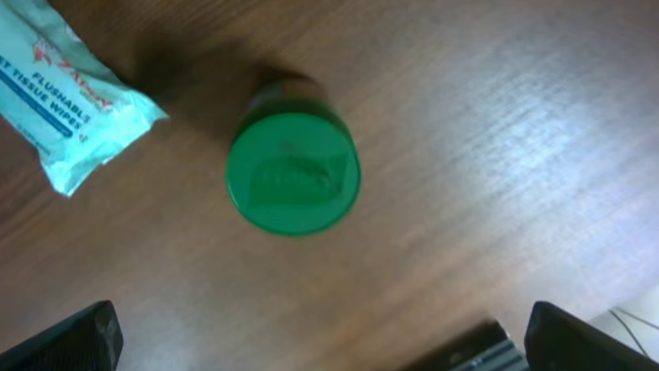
Q1. The point at (427, 173) closer than the point at (570, 281)?
A1. Yep

Q2. what is distance of the point at (403, 109) to the camera
Tell me briefly.
A2. Roughly 269 millimeters.

Q3. How much distance lies between the point at (427, 173) and the point at (289, 267), point to point? Tell me briefly.
A3. Approximately 128 millimeters.

Q4. distance from camera to the point at (634, 163)? Tell me briefly.
A4. I'd say 304 millimeters.

Q5. Depth to the point at (573, 212), please. Tell me briefly.
A5. Looks like 319 millimeters.

Q6. What's the depth to the point at (289, 267)? Tell me briefly.
A6. I'd say 318 millimeters.

